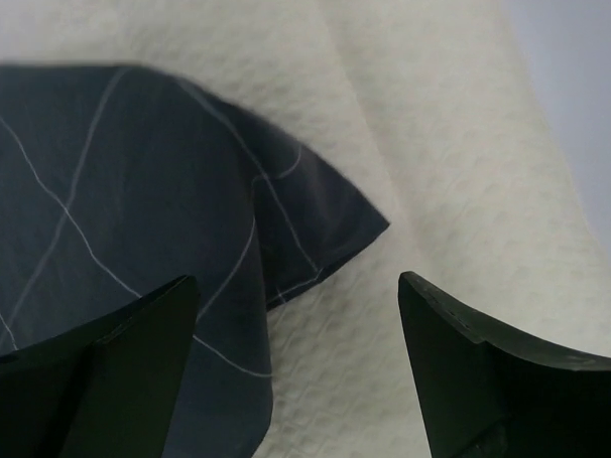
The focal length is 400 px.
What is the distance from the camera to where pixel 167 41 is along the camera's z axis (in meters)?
0.242

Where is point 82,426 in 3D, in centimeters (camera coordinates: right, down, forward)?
(-4.2, 3.7, 7.5)

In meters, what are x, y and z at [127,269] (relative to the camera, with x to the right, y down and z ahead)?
(-0.089, 0.020, 0.199)

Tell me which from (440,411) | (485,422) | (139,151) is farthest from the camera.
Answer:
(139,151)

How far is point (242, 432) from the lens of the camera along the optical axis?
0.720 ft

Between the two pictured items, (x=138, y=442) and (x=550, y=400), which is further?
(x=138, y=442)

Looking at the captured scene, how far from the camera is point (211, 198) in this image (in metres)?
0.195

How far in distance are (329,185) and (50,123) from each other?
0.150 meters

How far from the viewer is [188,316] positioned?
0.138 meters

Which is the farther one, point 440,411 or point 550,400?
point 440,411

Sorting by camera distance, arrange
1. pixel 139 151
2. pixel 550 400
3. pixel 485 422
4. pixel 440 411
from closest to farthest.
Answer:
pixel 550 400 → pixel 485 422 → pixel 440 411 → pixel 139 151

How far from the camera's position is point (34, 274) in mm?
227

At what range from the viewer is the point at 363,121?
0.232 metres

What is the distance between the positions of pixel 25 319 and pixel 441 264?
0.244 metres

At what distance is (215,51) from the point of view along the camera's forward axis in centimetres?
23.9

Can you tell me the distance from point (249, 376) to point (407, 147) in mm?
155

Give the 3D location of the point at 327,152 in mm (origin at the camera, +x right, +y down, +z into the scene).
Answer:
(13, -46, 238)

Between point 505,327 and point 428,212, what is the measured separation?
0.145m

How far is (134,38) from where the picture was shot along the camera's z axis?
0.806 ft

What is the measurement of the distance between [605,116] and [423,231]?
17.4cm

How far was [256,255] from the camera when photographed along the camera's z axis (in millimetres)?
207

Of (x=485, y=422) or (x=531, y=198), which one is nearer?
(x=485, y=422)
